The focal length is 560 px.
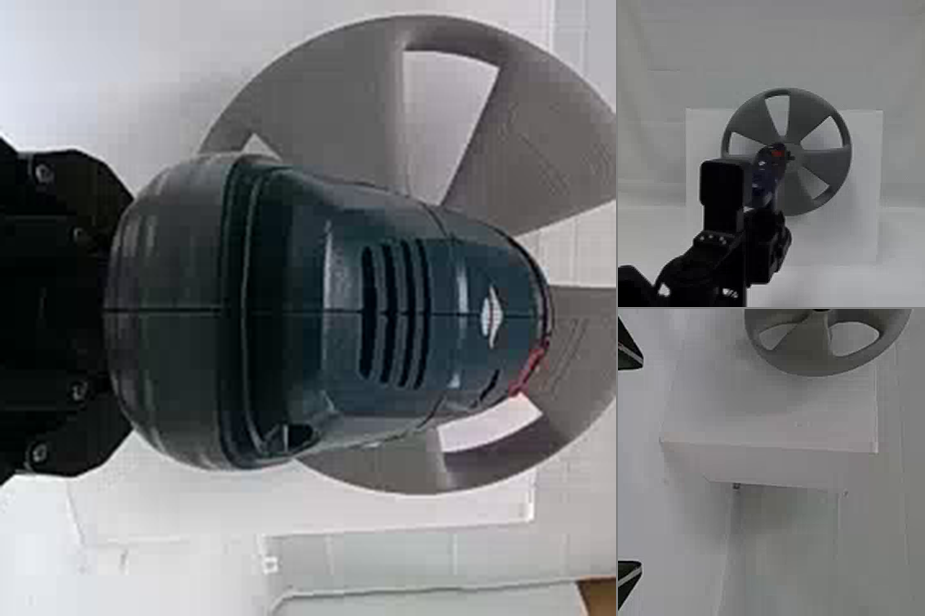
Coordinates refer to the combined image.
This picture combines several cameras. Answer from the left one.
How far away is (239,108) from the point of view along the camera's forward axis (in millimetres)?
325

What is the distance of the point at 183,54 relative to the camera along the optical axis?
0.39m

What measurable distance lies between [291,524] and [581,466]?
841 millimetres

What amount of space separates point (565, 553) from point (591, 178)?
1.15 m

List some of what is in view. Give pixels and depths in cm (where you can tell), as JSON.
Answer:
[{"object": "drill", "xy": [404, 309]}, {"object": "wheel", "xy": [568, 142], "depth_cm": 27.2}]

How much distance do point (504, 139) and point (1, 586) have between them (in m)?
0.46

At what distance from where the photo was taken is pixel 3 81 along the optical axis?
40.9cm

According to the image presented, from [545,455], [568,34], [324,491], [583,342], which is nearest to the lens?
[583,342]

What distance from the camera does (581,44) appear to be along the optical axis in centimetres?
86.0

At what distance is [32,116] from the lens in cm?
41.4

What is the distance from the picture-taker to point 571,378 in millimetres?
303

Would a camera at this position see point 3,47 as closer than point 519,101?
No

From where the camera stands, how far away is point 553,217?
28.9 centimetres

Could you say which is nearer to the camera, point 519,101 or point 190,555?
point 519,101

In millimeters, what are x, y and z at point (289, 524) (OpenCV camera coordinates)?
(-15, 191, 493)

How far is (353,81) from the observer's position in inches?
11.60

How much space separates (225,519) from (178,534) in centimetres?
4.5

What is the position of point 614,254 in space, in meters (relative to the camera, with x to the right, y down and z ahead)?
(0.563, -0.098, 0.945)
